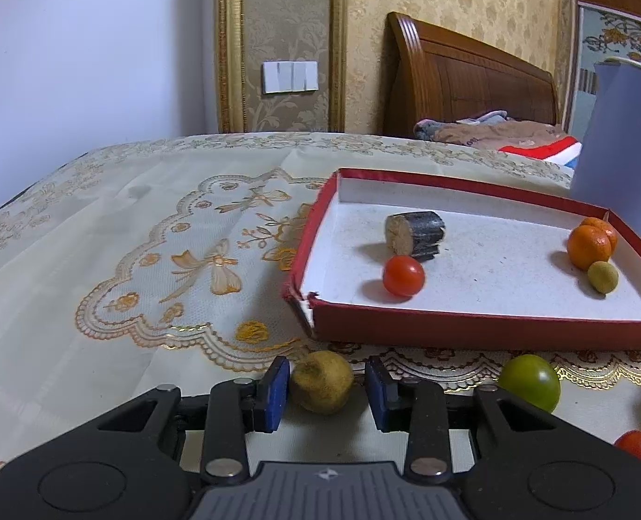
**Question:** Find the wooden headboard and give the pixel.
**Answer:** x=466, y=87

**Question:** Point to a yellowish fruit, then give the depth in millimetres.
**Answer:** x=322, y=381, 136 mm

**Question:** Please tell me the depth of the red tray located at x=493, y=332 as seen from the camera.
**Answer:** 165 mm

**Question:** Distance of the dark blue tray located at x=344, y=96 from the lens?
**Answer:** I can't answer that: there isn't a dark blue tray in the photo.

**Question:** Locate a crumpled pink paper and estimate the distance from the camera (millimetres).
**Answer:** I don't see a crumpled pink paper.

